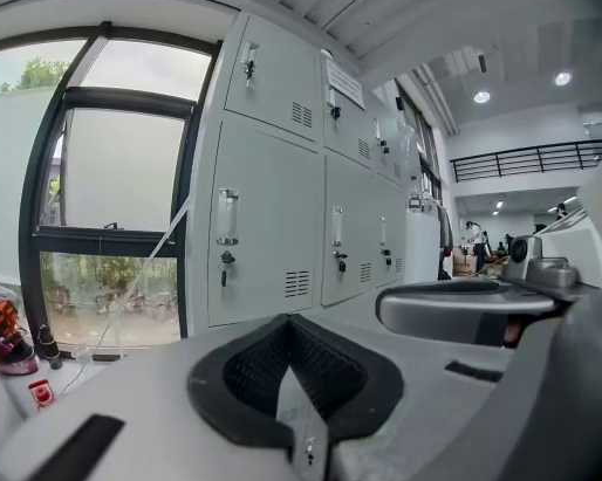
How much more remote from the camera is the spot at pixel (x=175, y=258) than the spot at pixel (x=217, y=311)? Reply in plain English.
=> The spot at pixel (x=175, y=258) is 0.48 m farther back.
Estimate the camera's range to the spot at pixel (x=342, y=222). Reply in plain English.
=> Estimated at 0.52 m.
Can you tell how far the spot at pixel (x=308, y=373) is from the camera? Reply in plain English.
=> 0.08 m or so.
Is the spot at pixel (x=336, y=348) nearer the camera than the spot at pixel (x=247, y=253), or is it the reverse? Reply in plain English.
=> the spot at pixel (x=336, y=348)
